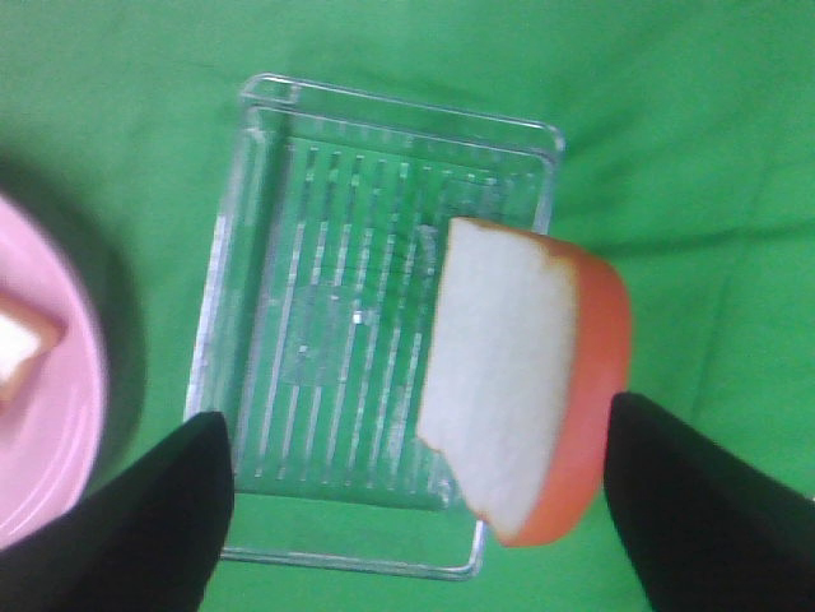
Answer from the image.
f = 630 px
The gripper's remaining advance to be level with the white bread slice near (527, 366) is 0.101 m.
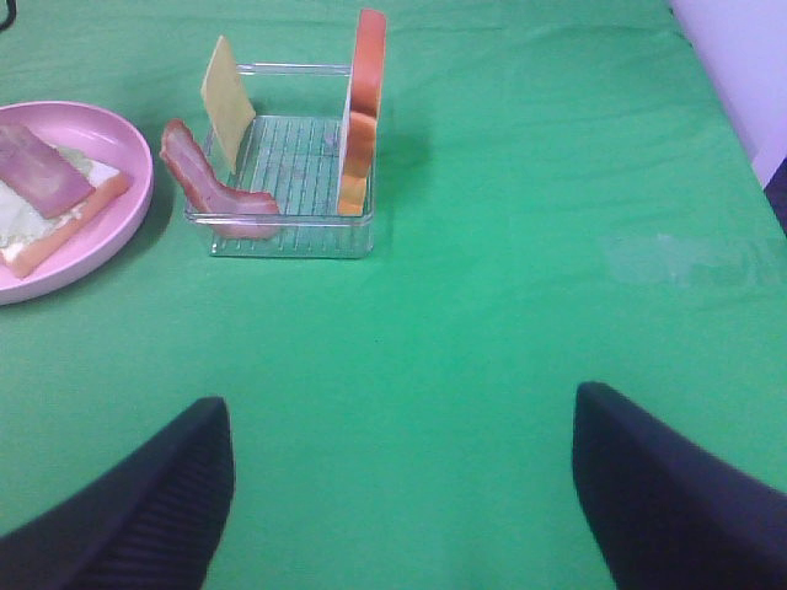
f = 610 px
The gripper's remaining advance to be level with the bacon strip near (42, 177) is 0.364 m.
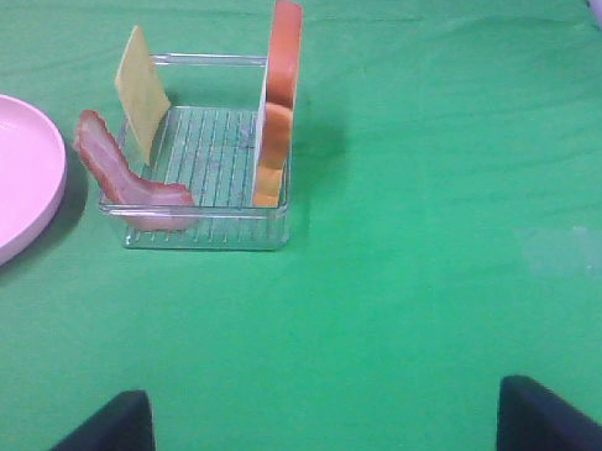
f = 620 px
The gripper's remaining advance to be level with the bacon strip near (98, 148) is 0.330 m.
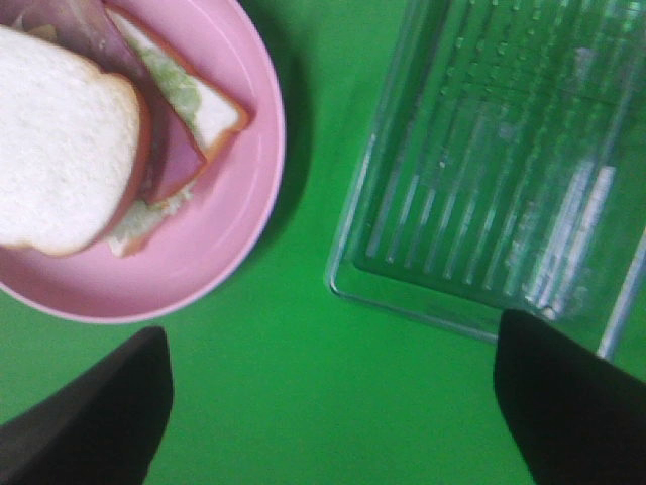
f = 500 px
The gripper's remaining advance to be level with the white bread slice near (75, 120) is 0.156 m.
